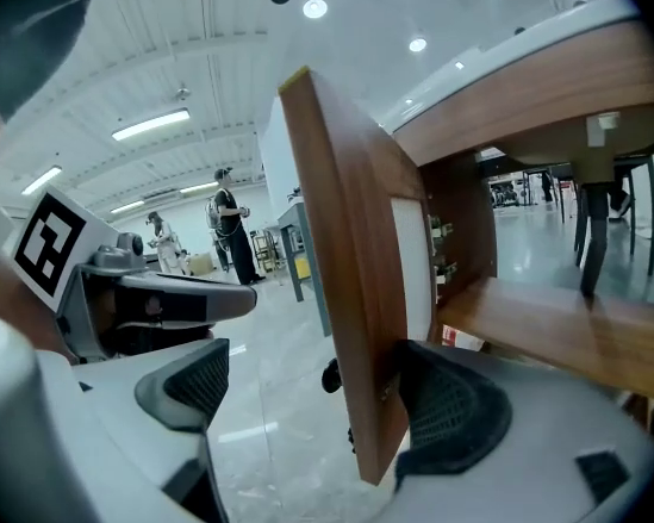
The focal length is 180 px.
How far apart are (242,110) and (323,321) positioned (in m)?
3.24

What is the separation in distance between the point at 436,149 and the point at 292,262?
4.428 ft

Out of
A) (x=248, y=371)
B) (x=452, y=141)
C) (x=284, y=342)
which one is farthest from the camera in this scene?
(x=284, y=342)

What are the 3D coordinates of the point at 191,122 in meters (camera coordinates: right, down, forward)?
(-2.097, -2.179, 1.860)

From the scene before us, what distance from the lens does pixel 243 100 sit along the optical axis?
1896 mm

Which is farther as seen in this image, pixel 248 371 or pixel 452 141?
pixel 248 371

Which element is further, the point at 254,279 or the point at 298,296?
the point at 254,279

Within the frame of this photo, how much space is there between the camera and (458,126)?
0.522ft

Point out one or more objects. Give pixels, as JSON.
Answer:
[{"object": "dark knob", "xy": [331, 374]}, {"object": "wooden shelf", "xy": [552, 322]}]

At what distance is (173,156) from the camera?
8.097 ft

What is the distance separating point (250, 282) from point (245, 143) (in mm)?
2987

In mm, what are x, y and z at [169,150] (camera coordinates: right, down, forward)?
(-2870, -2024, 2211)

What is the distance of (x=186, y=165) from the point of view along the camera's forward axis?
3001 mm

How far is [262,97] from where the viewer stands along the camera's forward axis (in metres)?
1.88

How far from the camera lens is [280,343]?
98.5 cm

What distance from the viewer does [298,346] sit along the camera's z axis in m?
0.93

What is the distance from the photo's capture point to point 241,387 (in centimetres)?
68.6

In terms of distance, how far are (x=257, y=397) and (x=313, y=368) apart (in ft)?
0.89
